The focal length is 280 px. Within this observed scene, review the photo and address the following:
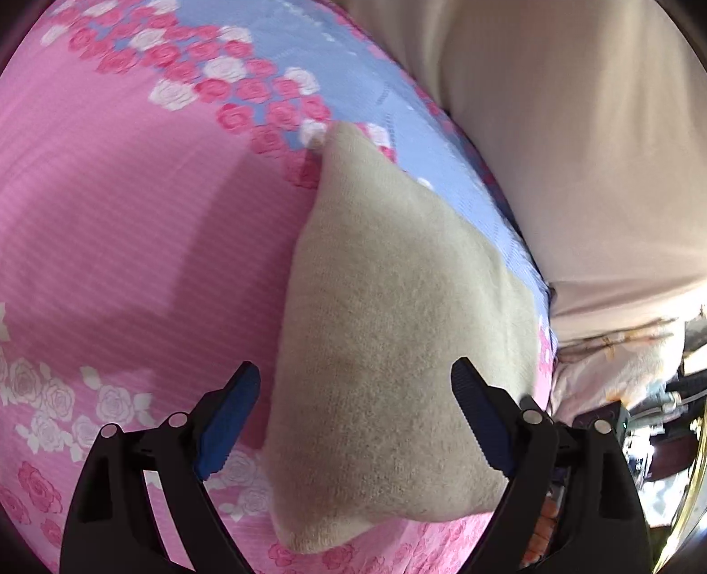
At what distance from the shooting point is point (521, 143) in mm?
340

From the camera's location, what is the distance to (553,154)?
31.6 centimetres

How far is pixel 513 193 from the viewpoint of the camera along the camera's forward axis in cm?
43.1

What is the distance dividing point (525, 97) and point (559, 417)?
90.0cm

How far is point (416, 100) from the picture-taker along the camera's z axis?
1.243 feet

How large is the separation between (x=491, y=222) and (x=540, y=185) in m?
0.120

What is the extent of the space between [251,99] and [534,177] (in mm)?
443

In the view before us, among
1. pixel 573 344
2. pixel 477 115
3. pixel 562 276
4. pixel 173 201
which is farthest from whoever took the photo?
pixel 573 344

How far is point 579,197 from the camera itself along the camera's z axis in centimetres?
34.3

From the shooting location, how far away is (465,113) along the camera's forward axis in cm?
37.1

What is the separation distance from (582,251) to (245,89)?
63.7 cm

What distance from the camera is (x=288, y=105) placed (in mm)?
192

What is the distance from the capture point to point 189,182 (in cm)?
13.6

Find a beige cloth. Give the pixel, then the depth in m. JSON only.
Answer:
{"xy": [557, 129], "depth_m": 0.275}

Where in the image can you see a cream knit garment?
[391,353]

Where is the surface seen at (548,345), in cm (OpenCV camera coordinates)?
(56.1, 16.4, 63.5)

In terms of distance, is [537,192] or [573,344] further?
[573,344]

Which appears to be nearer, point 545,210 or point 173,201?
point 173,201

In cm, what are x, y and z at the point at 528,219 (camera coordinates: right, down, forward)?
(34.8, -13.7, 45.7)
